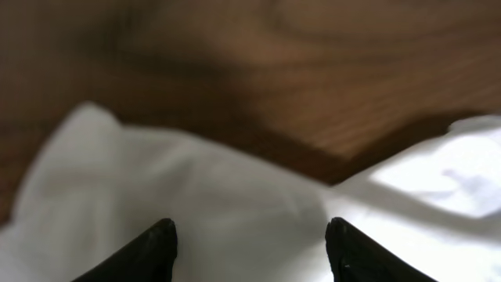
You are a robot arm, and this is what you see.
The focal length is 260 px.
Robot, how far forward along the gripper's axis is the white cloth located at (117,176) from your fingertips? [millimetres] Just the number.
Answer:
31
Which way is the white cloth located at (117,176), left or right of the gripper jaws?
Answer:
left
